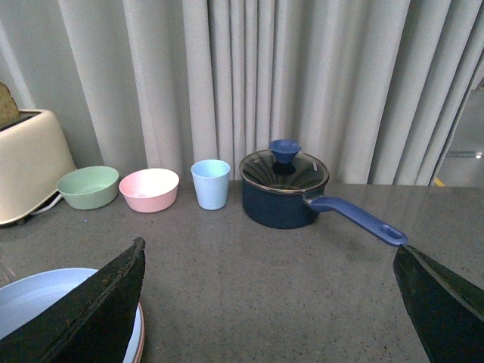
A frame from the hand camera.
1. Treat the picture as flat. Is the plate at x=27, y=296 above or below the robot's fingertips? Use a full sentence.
The plate at x=27, y=296 appears below the robot's fingertips in the picture.
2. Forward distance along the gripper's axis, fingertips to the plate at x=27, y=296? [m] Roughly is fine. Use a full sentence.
Along the tool axis, the plate sits beyond the tool tip by 0.18 m.
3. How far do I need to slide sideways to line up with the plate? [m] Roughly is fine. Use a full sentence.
The lateral offset of the plate from the gripper fingertips is 0.28 m left.
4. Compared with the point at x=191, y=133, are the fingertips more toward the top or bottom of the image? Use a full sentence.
The fingertips are nearer the bottom of the image than the point at x=191, y=133.
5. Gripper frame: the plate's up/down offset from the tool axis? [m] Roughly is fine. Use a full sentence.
On the wrist cam picture, the plate is away from where the fingers aim, vertically, by 0.25 m down.
